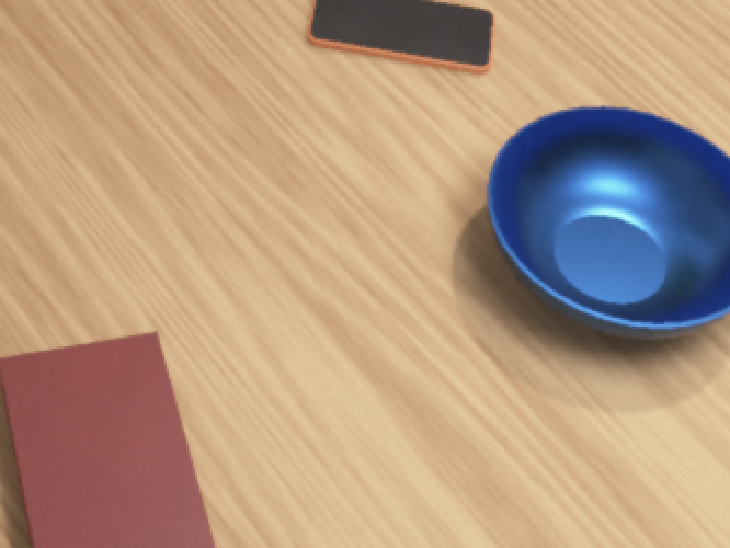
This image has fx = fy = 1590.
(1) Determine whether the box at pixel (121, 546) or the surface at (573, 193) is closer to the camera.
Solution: box at pixel (121, 546)
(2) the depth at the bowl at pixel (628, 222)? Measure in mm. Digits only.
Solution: 1193
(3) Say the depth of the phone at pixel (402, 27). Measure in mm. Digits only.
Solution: 1283
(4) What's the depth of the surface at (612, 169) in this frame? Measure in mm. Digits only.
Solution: 1204
